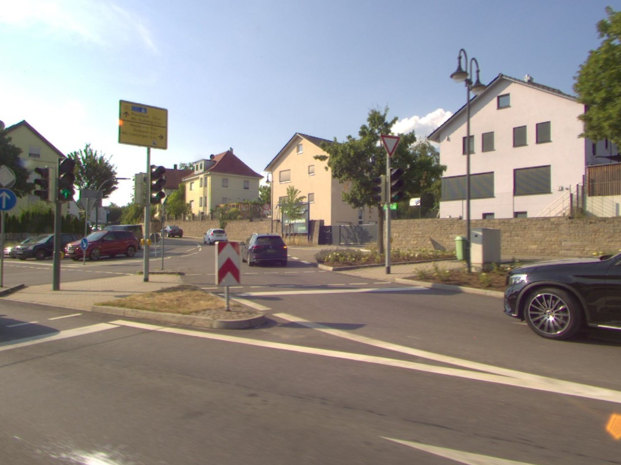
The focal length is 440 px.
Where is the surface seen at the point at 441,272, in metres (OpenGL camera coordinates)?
(4.21, -1.25, -14.29)

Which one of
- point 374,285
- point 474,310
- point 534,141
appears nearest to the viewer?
point 474,310

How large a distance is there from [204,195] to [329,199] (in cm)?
2679

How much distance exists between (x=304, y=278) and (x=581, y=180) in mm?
22734

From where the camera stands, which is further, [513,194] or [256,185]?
[256,185]

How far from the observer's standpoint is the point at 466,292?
35.3ft

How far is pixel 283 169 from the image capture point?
49.5 m

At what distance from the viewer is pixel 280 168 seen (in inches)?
1960

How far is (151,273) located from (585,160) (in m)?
26.8

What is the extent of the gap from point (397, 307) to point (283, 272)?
8.05 m

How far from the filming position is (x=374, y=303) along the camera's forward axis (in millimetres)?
9379

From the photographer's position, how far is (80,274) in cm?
1606

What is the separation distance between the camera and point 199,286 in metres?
11.8

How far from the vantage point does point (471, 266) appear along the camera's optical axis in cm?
1354

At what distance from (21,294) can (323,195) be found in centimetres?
3528

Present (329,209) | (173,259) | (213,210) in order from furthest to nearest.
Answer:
(213,210), (329,209), (173,259)

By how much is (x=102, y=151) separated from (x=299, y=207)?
2164 cm

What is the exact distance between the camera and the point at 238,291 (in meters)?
11.2

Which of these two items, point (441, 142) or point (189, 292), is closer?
point (189, 292)

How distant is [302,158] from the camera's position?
4720 cm

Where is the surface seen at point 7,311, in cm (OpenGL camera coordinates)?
(-613, -153, -868)

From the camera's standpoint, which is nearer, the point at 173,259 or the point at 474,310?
the point at 474,310

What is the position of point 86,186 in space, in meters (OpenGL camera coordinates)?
(-22.87, 4.54, -43.88)
